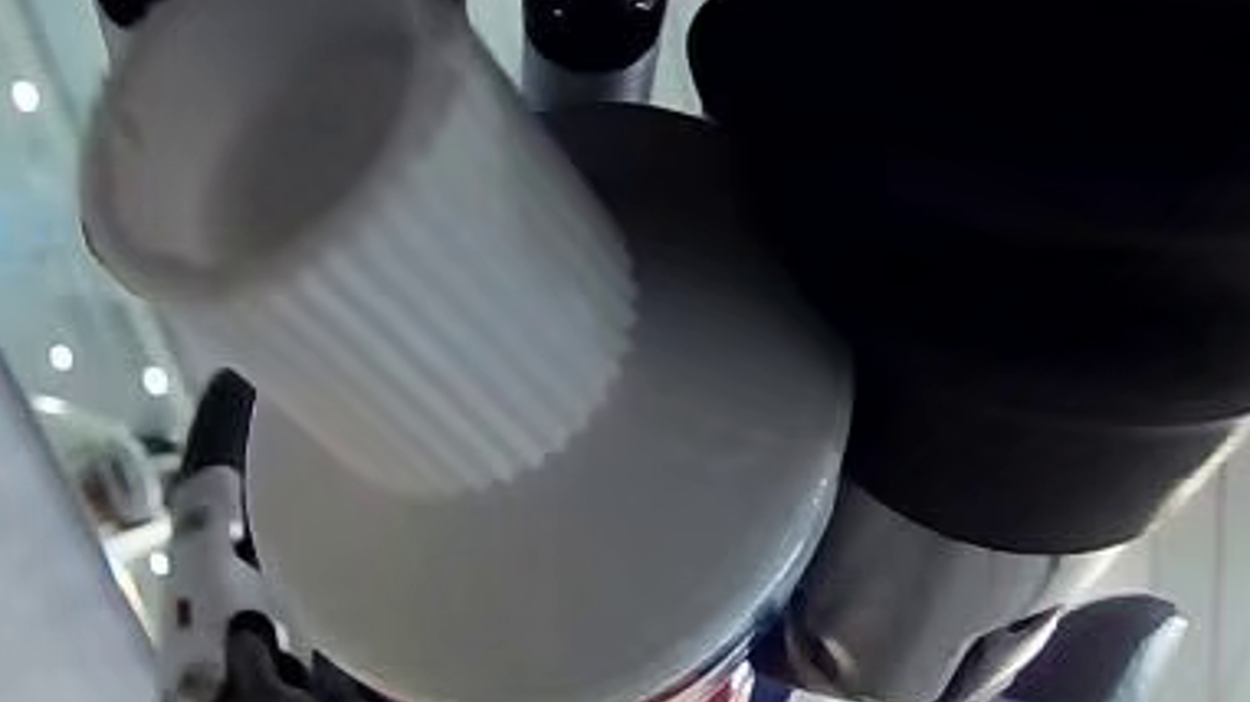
the white ribbed cap located at (316,175) tip-to-tip length: 1.7 inches
the white ribbed cap located at (316,175) width across: 1.1 inches
